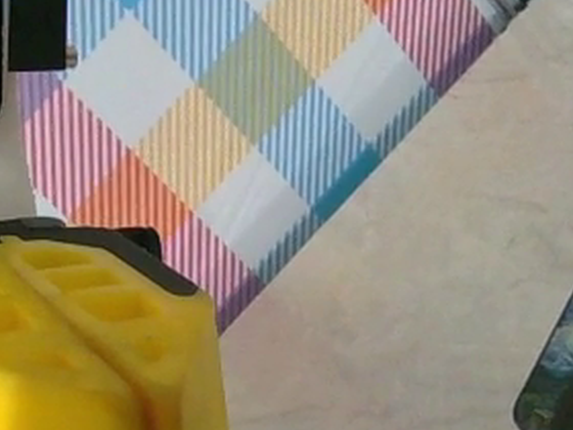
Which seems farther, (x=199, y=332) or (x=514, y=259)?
(x=514, y=259)

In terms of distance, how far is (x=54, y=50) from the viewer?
16.1 centimetres

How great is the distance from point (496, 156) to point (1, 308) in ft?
1.90

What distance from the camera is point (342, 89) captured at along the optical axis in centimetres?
83.0

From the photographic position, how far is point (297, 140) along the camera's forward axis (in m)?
0.82

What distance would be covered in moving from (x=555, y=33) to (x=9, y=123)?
64.4cm

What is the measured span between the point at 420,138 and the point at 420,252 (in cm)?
16.5

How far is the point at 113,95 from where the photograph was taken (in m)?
0.73

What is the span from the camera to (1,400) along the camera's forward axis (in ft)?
0.28

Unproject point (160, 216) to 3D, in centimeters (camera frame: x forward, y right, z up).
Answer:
(77.2, -12.2, -0.1)

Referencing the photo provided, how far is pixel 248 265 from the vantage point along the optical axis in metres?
0.82

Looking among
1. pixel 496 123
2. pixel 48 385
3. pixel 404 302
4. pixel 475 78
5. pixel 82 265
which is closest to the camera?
pixel 48 385

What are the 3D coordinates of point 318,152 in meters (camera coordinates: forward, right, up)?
(0.830, 0.029, 0.061)

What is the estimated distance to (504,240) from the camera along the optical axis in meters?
0.56

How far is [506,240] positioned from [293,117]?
1.006 feet

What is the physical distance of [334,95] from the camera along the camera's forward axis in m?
0.83

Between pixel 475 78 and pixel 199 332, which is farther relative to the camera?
pixel 475 78

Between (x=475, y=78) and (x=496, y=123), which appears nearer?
(x=496, y=123)

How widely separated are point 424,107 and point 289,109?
0.15 m

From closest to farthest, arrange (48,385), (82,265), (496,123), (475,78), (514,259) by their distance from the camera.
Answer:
(48,385), (82,265), (514,259), (496,123), (475,78)

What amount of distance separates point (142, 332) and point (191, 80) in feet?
2.24

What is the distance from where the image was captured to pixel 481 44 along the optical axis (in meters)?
0.89

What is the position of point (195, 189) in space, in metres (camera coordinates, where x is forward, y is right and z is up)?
(0.782, -0.089, 0.024)
